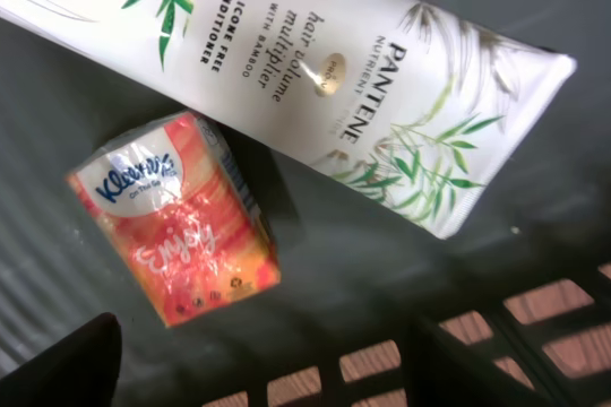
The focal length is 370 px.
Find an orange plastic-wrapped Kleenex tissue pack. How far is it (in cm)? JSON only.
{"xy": [160, 187], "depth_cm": 13.1}
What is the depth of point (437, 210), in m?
0.14
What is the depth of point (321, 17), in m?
0.10
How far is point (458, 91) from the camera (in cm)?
11.9
